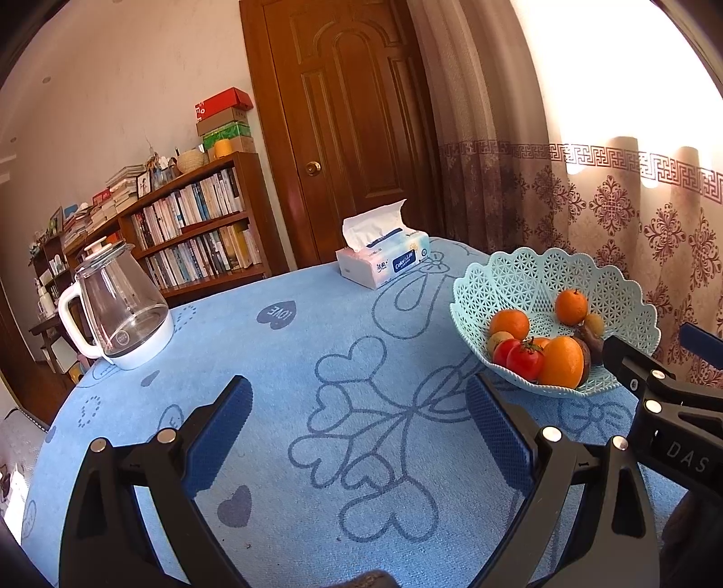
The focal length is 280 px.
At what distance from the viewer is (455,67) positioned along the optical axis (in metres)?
0.669

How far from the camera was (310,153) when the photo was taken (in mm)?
1190

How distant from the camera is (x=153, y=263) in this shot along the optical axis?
1241mm

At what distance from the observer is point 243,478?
0.173 metres

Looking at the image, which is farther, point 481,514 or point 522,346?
point 522,346

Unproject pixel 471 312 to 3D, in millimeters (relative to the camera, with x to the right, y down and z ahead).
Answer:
(114, 14, 265)

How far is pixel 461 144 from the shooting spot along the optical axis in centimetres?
83.2

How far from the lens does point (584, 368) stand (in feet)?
0.524

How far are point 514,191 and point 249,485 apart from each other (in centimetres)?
103.6

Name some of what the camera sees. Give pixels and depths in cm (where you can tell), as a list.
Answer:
- pale green lattice basket [533, 272]: 29.0 cm
- glass kettle [119, 312]
- tissue box [384, 263]: 39.9 cm

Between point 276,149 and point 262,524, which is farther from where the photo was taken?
point 276,149

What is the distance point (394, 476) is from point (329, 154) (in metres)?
1.319

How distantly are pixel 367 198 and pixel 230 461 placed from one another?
1.272 meters

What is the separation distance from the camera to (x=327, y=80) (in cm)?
101.9

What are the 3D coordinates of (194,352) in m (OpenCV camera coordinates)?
(-0.236, 0.077, 0.343)

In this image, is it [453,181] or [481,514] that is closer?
[481,514]

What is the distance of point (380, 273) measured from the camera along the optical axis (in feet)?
1.311

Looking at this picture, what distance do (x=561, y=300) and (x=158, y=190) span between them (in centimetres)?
150.5
